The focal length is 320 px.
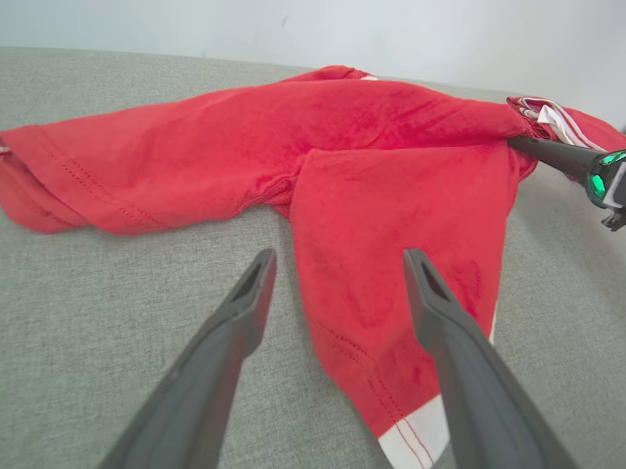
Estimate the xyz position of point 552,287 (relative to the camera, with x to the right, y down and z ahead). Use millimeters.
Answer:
(177, 40, 223)

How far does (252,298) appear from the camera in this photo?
0.264 ft

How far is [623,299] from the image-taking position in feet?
0.771

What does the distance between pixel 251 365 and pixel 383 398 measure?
6.3 centimetres

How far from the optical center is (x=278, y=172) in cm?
19.5

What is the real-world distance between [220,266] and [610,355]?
10.38 inches

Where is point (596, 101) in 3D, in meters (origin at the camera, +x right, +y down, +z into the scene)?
(0.845, -0.399, 0.856)

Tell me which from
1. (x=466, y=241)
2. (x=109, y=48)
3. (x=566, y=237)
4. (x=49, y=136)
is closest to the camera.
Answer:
(x=49, y=136)

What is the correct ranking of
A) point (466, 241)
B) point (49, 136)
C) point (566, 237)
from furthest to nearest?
1. point (566, 237)
2. point (466, 241)
3. point (49, 136)

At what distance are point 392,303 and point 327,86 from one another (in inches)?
5.56

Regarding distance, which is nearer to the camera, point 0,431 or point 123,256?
point 0,431

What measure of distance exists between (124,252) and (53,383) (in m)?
0.063

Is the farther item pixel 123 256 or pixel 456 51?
pixel 456 51

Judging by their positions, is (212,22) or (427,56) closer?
(212,22)

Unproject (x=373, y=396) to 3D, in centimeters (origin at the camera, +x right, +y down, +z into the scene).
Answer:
(2.8, 7.5, 14.8)

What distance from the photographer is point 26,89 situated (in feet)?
0.778

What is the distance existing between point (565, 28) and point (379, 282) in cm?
84.8

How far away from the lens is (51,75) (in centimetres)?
25.6

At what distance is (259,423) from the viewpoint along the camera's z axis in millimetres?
139

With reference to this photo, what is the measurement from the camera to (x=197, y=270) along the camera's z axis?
0.168m

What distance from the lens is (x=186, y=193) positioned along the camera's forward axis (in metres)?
0.174

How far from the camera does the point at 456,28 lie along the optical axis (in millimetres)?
567

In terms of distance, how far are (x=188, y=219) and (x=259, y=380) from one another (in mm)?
90
